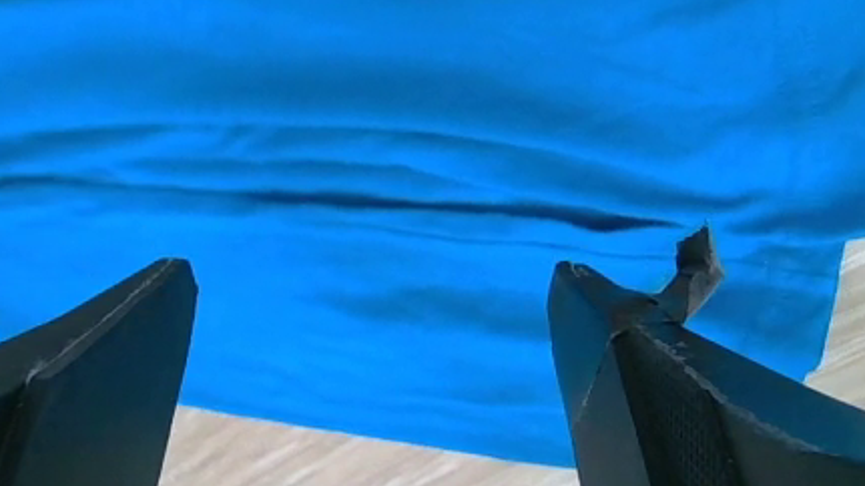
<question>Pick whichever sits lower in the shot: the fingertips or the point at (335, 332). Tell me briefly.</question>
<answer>In the shot, the point at (335, 332) appears lower than the fingertips.</answer>
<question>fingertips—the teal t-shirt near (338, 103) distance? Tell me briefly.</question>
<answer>Looks like 12.1 cm.</answer>
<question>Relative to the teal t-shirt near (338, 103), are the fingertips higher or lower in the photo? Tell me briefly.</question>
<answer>The fingertips are lower in the photo.</answer>
